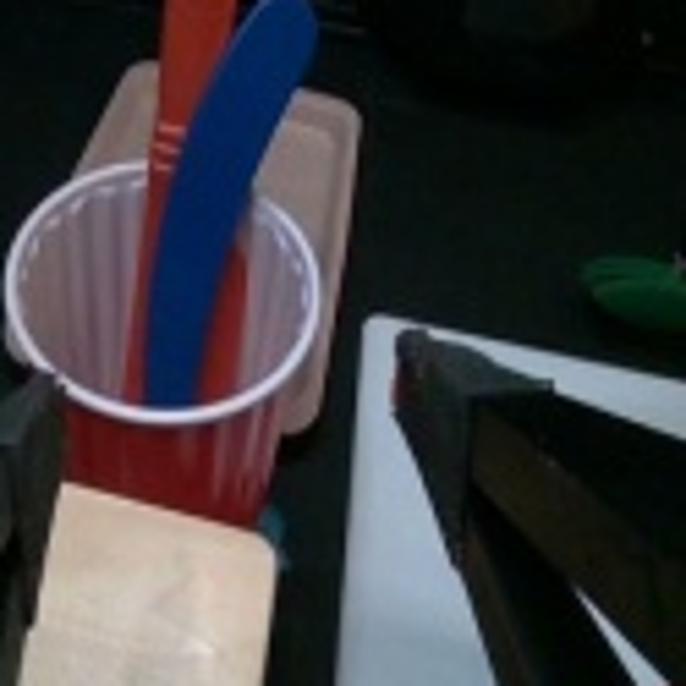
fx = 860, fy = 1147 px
what depth is the cup at column 200, row 463 at
Report lengths in cm. Tell me briefly.
24.4 cm, roughly.

What's the range from the camera to pixel column 507, row 414 in cm? Tell me briefly.
11.5 cm or so.

Can you tell me which is farther away, pixel column 150, row 35 or pixel column 222, row 255? Tell me briefly.
pixel column 150, row 35

What's the camera's distance to pixel column 589, row 639 in cm? Tell me briefly.
Roughly 12.1 cm.

What's farther from the viewpoint: pixel column 491, row 205 or pixel column 441, row 633? Tell me briefly.
Pixel column 491, row 205 is more distant.

If you measured straight from the cup at column 200, row 463 to pixel column 172, row 123 with a ruler, what would you get in cm? Tell me briefly.
Around 10.2 cm, point to point.

How far off is pixel column 172, row 123 from whoever took this picture in cm? Tell me briefly.
Estimated at 29.8 cm.

